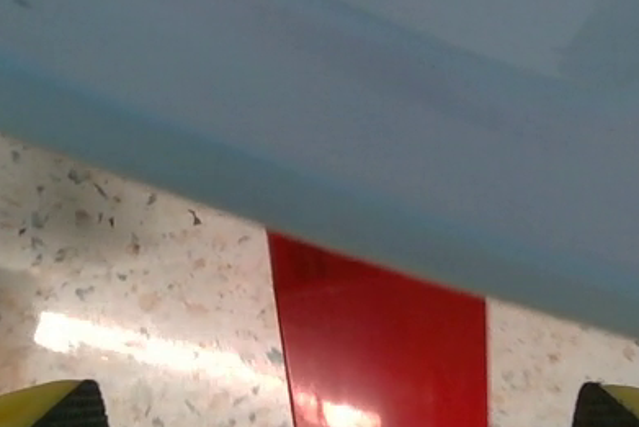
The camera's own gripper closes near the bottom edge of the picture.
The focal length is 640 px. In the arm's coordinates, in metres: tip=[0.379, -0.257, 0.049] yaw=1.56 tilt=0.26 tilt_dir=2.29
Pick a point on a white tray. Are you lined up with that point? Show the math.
White tray: at (378, 4)
Where the gripper would land: (305, 305)
Gap right in the image ≈ 0.013 m
Gap up in the image ≈ 0.056 m
Image right, in the arm's axes = (cos(yaw), sin(yaw)) = (cos(1.56), sin(1.56)) = (0.011, 1.000)
Image up, in the arm's axes = (-sin(yaw), cos(yaw)) = (-1.000, 0.011)
Move = gap right · image right + gap up · image up = 0.013 · (0.011, 1.000) + 0.056 · (-1.000, 0.011) = (-0.056, 0.014) m
Target = tip + move = (0.379, -0.257) + (-0.056, 0.014) = (0.323, -0.243) m
Length of the move = √((-0.056)² + 0.014²) = 0.058 m
Lined up (within 0.02 m)? 0.058 ≥ 0.02, so no
